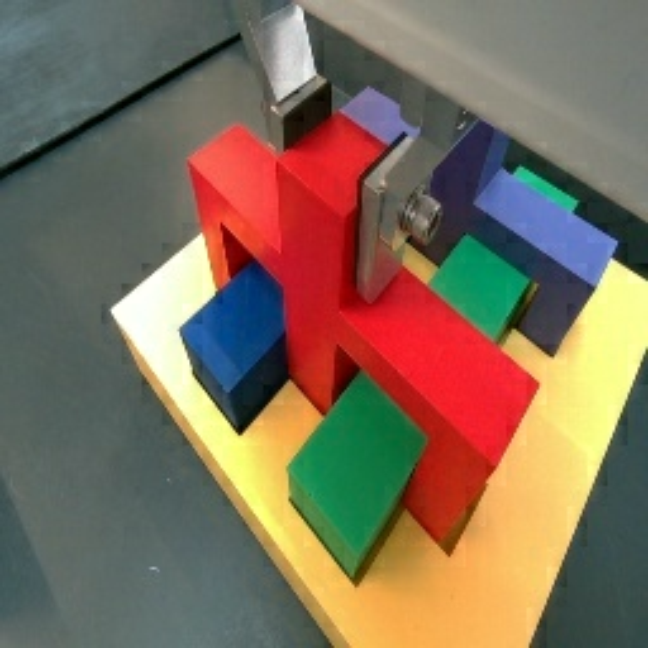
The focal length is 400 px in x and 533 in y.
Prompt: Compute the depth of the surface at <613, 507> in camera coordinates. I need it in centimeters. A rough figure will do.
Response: 23 cm from the camera.

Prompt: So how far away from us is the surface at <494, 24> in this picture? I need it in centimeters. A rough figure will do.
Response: The surface at <494, 24> sits about 6 cm away.

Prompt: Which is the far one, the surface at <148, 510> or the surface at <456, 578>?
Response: The surface at <148, 510> is farther.

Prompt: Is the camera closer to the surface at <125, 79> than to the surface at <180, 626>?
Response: No

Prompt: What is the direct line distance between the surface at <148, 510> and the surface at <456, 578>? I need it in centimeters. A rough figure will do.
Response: Approximately 17 cm.

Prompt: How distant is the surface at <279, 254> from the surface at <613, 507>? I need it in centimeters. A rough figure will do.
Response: ~22 cm

